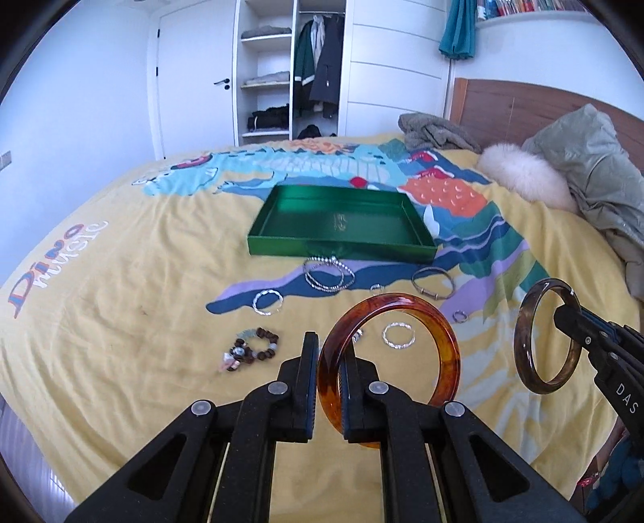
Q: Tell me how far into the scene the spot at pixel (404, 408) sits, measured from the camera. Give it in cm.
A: It's 6.5 cm away.
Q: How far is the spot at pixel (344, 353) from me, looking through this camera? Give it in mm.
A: It's 101 mm away.
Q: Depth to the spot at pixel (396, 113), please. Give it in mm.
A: Somewhere near 1370 mm.
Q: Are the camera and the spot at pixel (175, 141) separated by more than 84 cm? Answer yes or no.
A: yes
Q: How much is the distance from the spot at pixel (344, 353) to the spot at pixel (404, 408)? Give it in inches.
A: Roughly 1.6 in in a straight line.
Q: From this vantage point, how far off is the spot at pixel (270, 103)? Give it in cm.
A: The depth is 171.3 cm.
